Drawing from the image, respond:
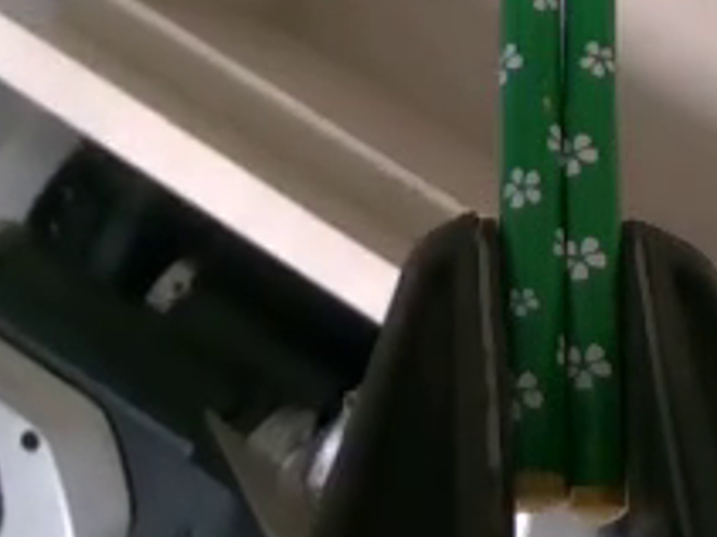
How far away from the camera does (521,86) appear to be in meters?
0.137

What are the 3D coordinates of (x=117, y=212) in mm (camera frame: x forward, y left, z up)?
(737, 152, 36)

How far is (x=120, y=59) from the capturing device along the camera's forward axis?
0.371 metres

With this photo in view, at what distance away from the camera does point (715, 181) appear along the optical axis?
1.531 ft

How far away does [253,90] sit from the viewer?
0.384 meters

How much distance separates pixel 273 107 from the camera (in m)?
0.385

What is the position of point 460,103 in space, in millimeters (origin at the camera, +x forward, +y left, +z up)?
(484, -45, 72)

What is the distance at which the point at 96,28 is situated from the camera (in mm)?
378

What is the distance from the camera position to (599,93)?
0.137 m

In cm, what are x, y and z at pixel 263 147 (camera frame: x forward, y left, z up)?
(36.3, 2.9, 3.9)

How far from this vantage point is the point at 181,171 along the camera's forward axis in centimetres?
34.2

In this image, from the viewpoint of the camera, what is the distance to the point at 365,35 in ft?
1.628
